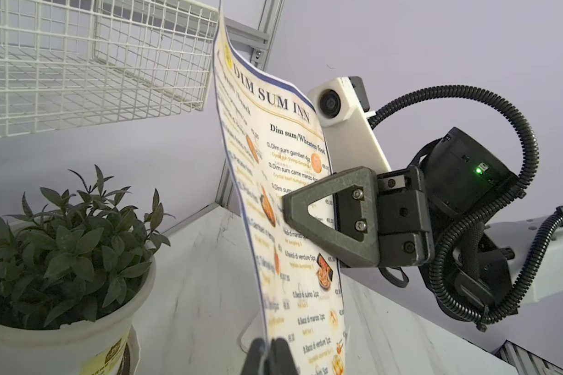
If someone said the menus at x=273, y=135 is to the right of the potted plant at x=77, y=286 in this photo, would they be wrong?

no

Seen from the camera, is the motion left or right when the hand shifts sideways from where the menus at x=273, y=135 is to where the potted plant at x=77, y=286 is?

left

